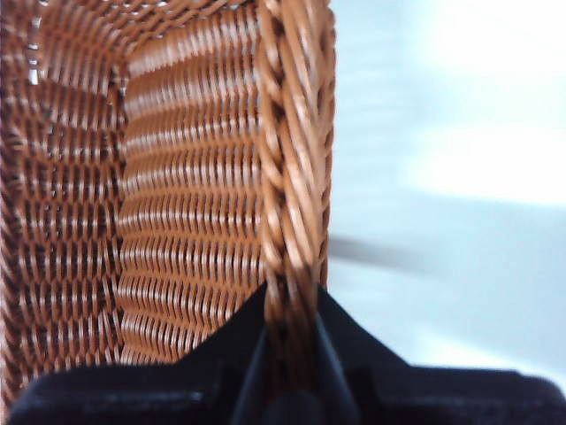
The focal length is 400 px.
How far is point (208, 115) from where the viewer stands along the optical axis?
207 millimetres

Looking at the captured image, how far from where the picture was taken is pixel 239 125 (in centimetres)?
19.4

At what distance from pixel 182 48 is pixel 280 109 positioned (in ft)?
0.463

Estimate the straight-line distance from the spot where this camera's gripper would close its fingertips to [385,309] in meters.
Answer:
0.093

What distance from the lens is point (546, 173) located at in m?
0.177

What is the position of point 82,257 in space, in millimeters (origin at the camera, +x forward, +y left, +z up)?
(235, 122, -27)

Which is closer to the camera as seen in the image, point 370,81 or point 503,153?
point 503,153

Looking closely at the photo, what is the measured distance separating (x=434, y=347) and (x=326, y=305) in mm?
105

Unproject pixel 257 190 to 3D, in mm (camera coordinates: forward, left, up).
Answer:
(185, 15, 10)

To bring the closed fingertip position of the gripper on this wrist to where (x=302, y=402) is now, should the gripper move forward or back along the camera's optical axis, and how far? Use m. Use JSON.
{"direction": "back", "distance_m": 0.032}

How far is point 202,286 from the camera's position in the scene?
0.654ft

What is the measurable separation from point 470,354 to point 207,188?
147mm

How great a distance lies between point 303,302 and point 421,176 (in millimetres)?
124

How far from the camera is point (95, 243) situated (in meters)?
0.240

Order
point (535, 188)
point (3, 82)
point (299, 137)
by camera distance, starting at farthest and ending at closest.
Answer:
point (3, 82) → point (535, 188) → point (299, 137)

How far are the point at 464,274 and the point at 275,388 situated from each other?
4.79 inches

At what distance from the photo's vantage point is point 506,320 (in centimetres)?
17.7

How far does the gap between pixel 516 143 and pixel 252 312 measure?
15.0 cm

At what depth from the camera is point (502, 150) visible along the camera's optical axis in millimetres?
186

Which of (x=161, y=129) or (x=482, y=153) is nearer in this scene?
(x=482, y=153)

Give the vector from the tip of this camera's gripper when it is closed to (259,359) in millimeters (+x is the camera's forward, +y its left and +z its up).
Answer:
(-35, 8, -3)

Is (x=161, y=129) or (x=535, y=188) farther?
(x=161, y=129)

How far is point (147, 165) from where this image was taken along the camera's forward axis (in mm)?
231

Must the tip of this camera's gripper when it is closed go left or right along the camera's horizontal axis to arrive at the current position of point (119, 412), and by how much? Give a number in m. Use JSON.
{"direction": "left", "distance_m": 0.024}

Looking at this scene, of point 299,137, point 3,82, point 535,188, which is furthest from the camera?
point 3,82

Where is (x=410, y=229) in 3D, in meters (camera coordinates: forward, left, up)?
(0.199, -0.060, -0.009)

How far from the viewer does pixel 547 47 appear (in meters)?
0.182
